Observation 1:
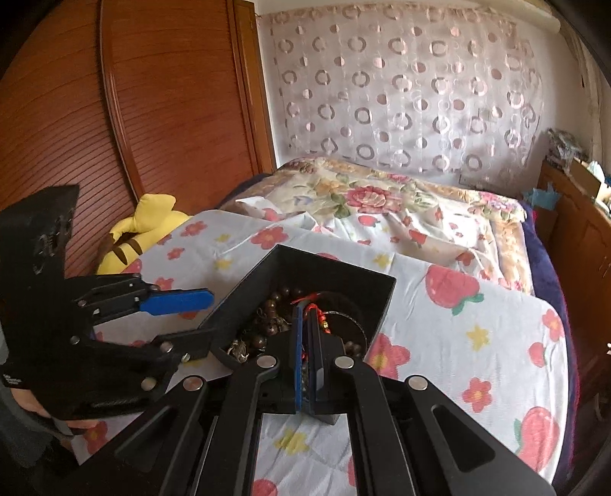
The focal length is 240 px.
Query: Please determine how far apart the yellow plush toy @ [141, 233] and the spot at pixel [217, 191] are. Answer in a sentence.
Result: From the yellow plush toy @ [141, 233] to the spot at pixel [217, 191] it is 21.1 in.
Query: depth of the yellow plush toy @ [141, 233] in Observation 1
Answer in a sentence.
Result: The depth of the yellow plush toy @ [141, 233] in Observation 1 is 23.7 in.
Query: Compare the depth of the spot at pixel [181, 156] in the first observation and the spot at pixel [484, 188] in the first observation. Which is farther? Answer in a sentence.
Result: Between the spot at pixel [484, 188] in the first observation and the spot at pixel [181, 156] in the first observation, the one that lies farther from the camera is the spot at pixel [484, 188] in the first observation.
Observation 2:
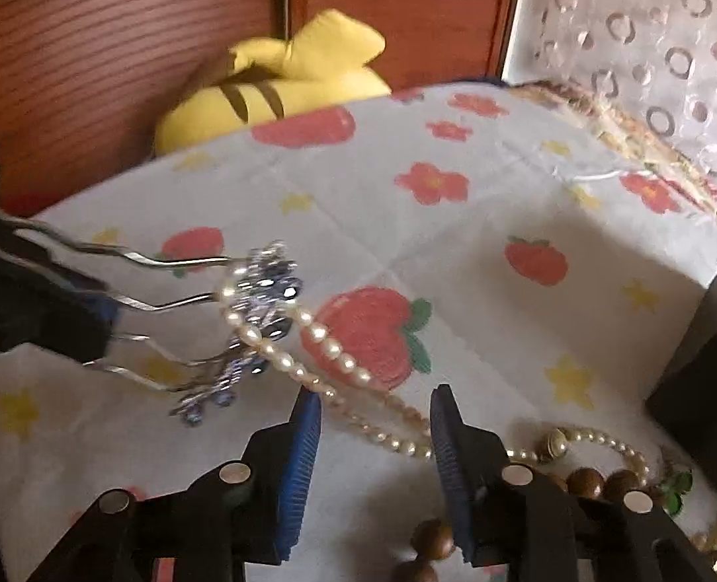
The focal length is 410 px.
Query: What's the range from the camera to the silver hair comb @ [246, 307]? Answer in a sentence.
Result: The silver hair comb @ [246, 307] has a depth from the camera of 3.7 in.
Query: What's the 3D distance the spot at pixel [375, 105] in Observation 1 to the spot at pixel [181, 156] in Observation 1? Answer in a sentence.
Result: The actual distance between the spot at pixel [375, 105] in Observation 1 and the spot at pixel [181, 156] in Observation 1 is close to 58.6 in.
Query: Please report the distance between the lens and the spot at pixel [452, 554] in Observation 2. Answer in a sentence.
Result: Looking through the camera, the spot at pixel [452, 554] in Observation 2 is about 4.1 in away.
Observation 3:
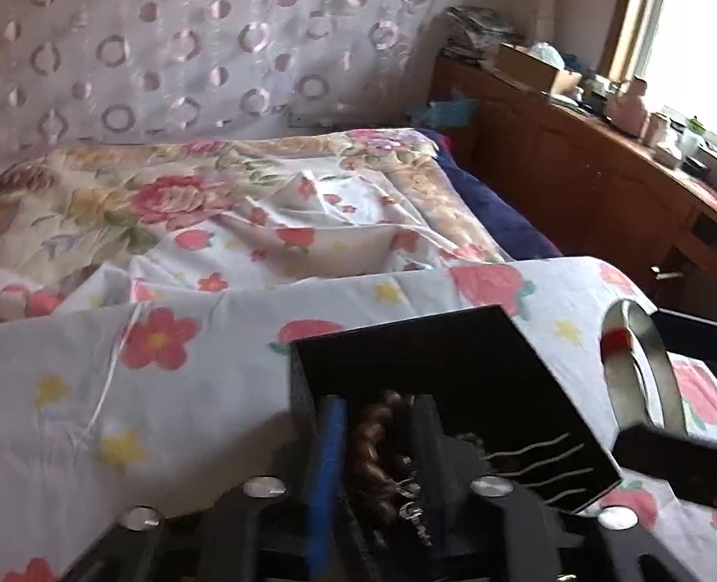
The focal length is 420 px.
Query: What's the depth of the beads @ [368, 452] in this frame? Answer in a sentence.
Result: The beads @ [368, 452] sits 7.5 in from the camera.
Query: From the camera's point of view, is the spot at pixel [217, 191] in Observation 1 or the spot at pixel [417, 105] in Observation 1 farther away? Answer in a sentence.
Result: Out of the spot at pixel [417, 105] in Observation 1 and the spot at pixel [217, 191] in Observation 1, the one further from the camera is the spot at pixel [417, 105] in Observation 1.
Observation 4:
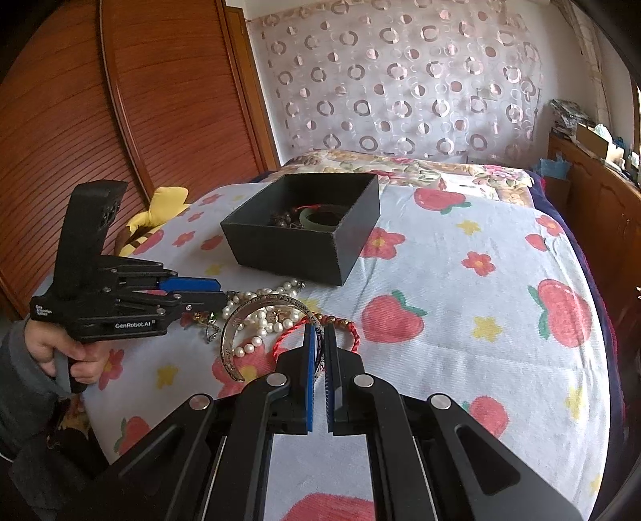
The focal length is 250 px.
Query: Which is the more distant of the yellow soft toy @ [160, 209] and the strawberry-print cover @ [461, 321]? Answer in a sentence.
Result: Comparing the strawberry-print cover @ [461, 321] and the yellow soft toy @ [160, 209], the more distant object is the yellow soft toy.
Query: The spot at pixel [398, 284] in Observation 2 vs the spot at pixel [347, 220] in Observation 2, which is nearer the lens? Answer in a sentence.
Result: Of the spot at pixel [398, 284] in Observation 2 and the spot at pixel [347, 220] in Observation 2, the lower depth value goes to the spot at pixel [398, 284] in Observation 2.
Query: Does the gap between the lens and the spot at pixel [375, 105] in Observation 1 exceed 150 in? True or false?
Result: False.
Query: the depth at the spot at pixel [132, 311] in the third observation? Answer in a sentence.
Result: The depth of the spot at pixel [132, 311] in the third observation is 10.5 in.
